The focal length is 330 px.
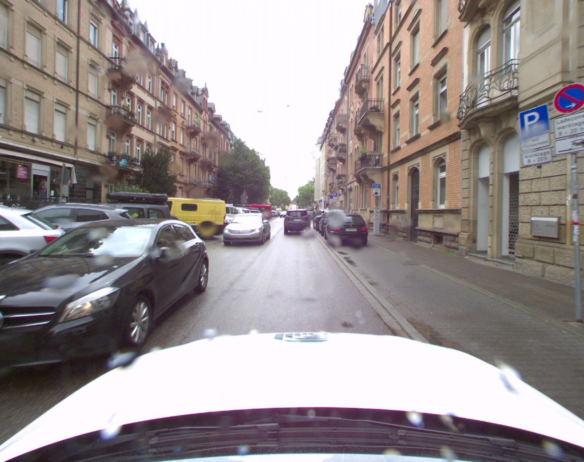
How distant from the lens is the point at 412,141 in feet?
51.4

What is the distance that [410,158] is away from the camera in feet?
51.2

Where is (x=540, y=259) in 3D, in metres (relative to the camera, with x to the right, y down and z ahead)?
(5.59, 0.63, 7.36)

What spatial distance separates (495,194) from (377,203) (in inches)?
525

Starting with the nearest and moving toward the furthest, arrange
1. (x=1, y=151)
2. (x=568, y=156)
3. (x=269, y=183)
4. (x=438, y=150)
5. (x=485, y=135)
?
1. (x=568, y=156)
2. (x=485, y=135)
3. (x=438, y=150)
4. (x=1, y=151)
5. (x=269, y=183)

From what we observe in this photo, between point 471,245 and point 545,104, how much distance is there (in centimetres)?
634

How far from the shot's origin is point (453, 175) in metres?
11.5

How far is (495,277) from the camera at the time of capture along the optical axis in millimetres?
7360

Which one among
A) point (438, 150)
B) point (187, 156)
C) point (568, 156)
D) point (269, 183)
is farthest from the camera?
point (269, 183)

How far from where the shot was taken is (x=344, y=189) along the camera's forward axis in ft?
121

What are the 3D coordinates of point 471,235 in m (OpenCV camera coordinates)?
(5.72, 0.13, 10.44)

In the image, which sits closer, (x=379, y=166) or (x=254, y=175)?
(x=379, y=166)

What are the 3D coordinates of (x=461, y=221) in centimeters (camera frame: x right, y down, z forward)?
(573, -35, 1103)

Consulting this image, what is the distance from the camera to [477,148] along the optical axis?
1022cm

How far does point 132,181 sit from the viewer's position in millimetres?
26893

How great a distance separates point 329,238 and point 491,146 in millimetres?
7735

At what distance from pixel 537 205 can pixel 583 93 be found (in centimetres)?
372

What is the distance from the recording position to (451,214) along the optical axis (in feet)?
38.5

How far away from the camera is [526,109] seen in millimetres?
5152

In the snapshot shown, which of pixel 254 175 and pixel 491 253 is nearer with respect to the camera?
pixel 491 253

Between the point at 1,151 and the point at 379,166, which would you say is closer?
the point at 1,151

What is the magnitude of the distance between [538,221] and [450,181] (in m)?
4.67

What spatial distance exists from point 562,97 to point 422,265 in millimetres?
5220
